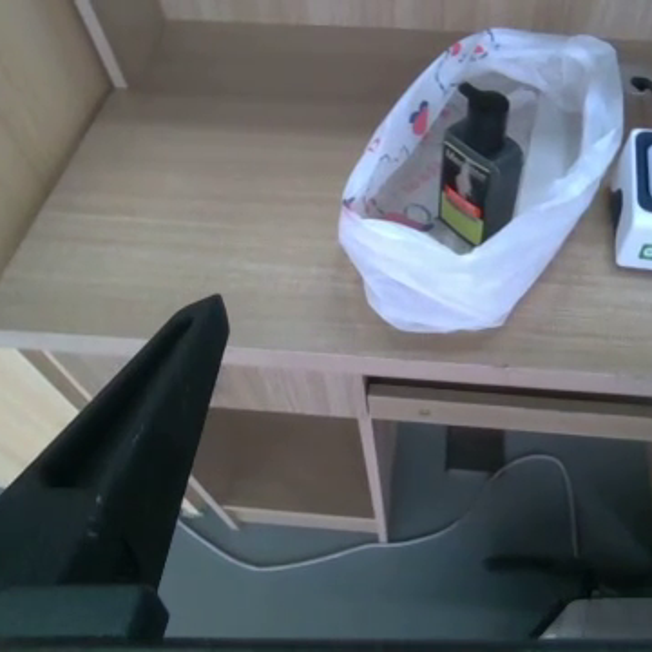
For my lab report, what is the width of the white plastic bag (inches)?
approx. 6.6 in
